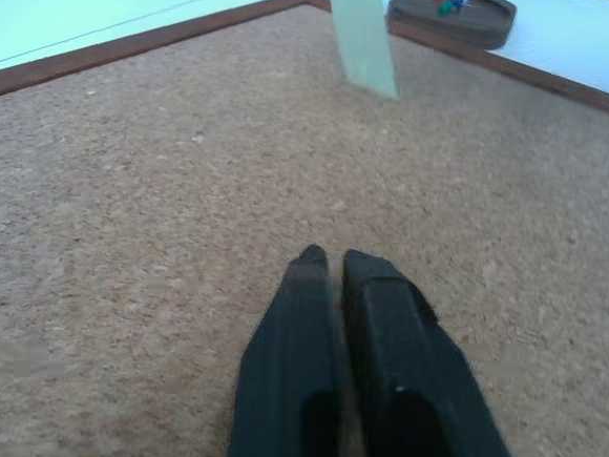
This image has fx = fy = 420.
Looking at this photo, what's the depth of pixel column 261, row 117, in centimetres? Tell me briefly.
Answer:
About 16.9 cm from the camera.
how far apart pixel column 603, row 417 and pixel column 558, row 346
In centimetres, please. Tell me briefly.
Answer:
1.8 cm or so.
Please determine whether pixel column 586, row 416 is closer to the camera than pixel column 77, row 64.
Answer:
yep
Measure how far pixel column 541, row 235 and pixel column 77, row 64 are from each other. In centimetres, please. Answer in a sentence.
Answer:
They're about 20.3 cm apart.
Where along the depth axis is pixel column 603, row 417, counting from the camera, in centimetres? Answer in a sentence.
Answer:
Its depth is about 9.3 cm.
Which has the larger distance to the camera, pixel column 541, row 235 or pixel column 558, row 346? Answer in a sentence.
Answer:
Pixel column 541, row 235 is further away.
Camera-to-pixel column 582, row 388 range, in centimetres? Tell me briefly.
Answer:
Roughly 9.8 cm.
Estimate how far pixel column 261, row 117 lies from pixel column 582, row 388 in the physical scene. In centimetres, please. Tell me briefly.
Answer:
13.8 cm or so.
